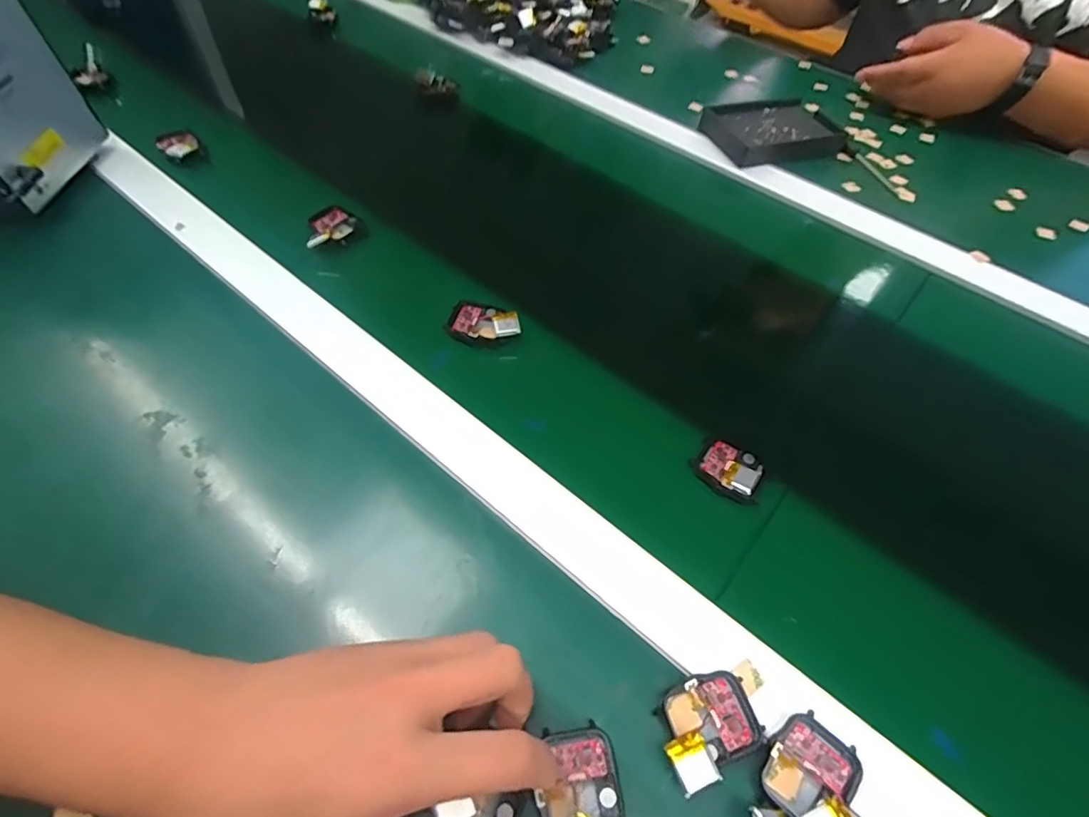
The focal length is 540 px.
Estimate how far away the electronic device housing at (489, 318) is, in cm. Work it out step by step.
Edges: (448, 319), (521, 332)
Physical size ~ 5.6 cm
Size in pixels = sqrt((521 - 448)**2 + (332 - 319)**2) = 74 px
Distance = focal length * physical size / size in pixels = 540 * 5.6 / 74 = 40.9 cm
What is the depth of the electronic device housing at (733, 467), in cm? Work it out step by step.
Edges: (697, 456), (760, 486)
Physical size ~ 4.5 cm
Size in pixels = sqrt((760 - 697)**2 + (486 - 456)**2) = 70 px
Distance = focal length * physical size / size in pixels = 540 * 4.5 / 70 = 34.7 cm
